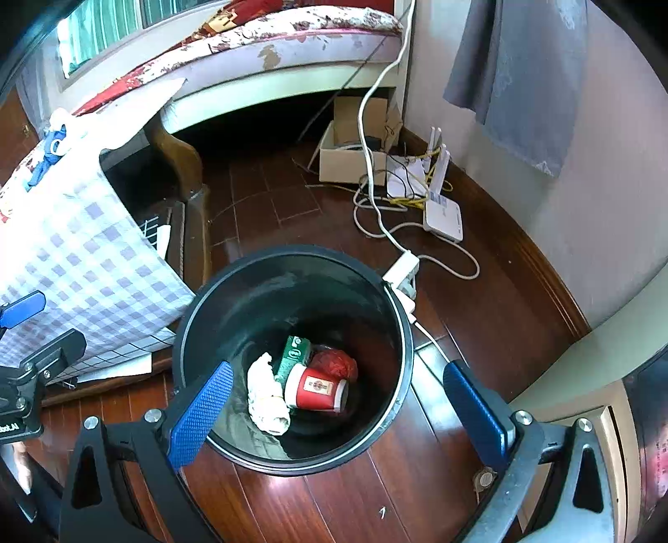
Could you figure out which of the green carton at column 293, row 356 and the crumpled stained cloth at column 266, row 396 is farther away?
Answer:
The green carton
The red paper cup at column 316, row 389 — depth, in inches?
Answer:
13.7 inches
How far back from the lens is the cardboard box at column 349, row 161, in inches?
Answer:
26.3 inches
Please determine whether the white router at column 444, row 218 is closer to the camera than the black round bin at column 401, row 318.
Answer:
No
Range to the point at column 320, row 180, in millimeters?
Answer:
719 millimeters
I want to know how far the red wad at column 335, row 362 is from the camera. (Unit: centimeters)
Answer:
41.7 centimeters
